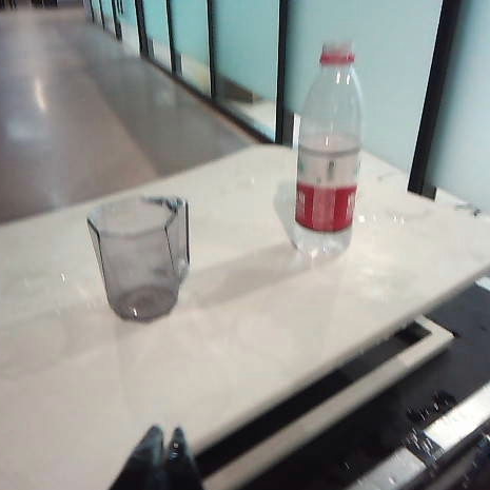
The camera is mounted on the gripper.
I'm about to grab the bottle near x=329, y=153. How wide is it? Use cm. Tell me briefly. The true width of the bottle near x=329, y=153 is 6.2 cm.
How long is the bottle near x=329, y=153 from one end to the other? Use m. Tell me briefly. Based on the photo, the length of the bottle near x=329, y=153 is estimated at 0.226 m.
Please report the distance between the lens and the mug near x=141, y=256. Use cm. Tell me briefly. The mug near x=141, y=256 sits 41.5 cm from the camera.
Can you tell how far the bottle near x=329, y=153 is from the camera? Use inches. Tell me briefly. The bottle near x=329, y=153 sits 18.8 in from the camera.
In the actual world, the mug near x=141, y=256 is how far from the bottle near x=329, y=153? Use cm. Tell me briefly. The estimated distance from the bottle near x=329, y=153 to the mug near x=141, y=256 is 21.6 cm.
